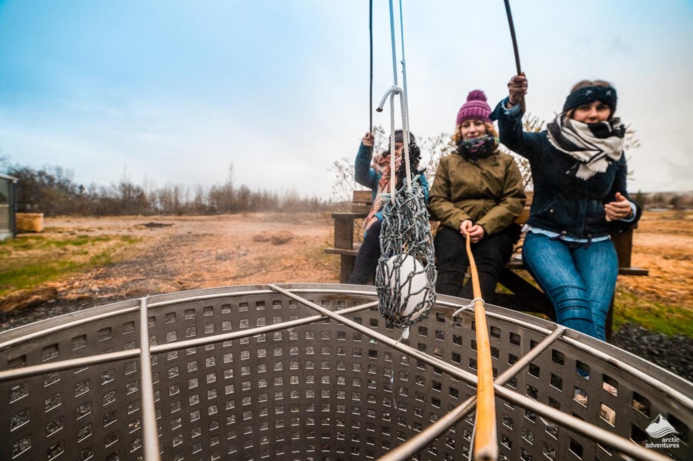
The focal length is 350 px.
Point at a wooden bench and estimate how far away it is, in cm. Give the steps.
Pixel: (507, 276)
Opposite edges: (336, 234), (647, 274)
Size in pixels = √((647 − 336)² + (274 − 234)²) = 314 px
True size ≈ 165.0 cm
Depth = focal length × true size ÷ size in pixels = 350 × 165.0 ÷ 314 = 183.9 cm
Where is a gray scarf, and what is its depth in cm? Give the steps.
Pixel: (588, 143)
Opposite edges: (547, 131), (622, 152)
Size in pixels = √((622 − 547)² + (152 − 131)²) = 78 px
True size ≈ 30.7 cm
Depth = focal length × true size ÷ size in pixels = 350 × 30.7 ÷ 78 = 137.8 cm
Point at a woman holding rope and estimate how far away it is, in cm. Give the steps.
Pixel: (573, 199)
Opposite edges: (571, 90), (584, 332)
Size in pixels = √((584 − 571)² + (332 − 90)²) = 242 px
True size ≈ 95.8 cm
Depth = focal length × true size ÷ size in pixels = 350 × 95.8 ÷ 242 = 138.6 cm
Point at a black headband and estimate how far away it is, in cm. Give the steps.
Pixel: (591, 97)
Opposite edges: (565, 100), (616, 95)
Size in pixels = √((616 − 565)² + (100 − 95)²) = 51 px
True size ≈ 19.9 cm
Depth = focal length × true size ÷ size in pixels = 350 × 19.9 ÷ 51 = 136.6 cm
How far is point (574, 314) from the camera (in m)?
1.151
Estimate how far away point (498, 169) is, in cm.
158.2
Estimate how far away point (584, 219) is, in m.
1.359
